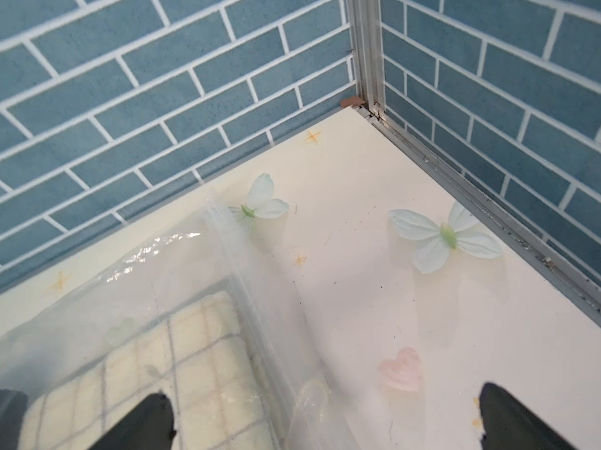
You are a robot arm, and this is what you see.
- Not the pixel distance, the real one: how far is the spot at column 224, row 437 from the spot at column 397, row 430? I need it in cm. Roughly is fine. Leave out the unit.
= 13
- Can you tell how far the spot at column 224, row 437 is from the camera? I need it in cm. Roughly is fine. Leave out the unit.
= 23
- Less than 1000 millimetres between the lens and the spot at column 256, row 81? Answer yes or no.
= yes
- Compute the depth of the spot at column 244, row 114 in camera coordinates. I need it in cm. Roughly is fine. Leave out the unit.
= 45
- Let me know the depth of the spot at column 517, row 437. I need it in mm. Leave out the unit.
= 73
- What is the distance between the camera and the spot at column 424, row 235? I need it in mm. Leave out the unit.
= 335
